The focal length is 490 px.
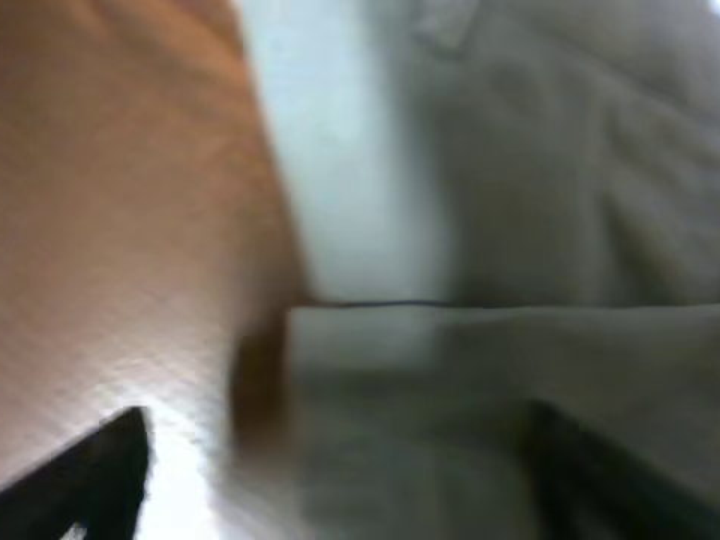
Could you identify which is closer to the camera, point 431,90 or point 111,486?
point 111,486

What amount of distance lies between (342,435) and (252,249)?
5.7 cm

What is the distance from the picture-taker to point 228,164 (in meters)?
0.138

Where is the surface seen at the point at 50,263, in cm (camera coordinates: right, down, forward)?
(-8.6, -0.2, 13.0)

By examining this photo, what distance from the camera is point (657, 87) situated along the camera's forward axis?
0.150 metres

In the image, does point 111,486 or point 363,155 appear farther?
point 363,155

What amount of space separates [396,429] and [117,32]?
0.141 m

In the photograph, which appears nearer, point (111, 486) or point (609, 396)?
point (111, 486)

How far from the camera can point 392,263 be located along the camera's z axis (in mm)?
138

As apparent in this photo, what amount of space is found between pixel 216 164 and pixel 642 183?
0.125m

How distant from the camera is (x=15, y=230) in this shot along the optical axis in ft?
0.428

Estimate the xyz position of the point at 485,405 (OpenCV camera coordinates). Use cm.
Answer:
(3.4, 3.7, 13.5)

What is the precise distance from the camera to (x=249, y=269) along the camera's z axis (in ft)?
0.443

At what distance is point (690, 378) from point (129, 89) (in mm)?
180

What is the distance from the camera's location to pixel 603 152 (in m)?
0.146

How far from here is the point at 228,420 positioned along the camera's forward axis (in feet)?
0.426

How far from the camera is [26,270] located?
129 mm

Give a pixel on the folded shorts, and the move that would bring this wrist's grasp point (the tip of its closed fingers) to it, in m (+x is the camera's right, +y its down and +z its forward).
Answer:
[579, 195], offset (0.069, -0.056, 0.050)
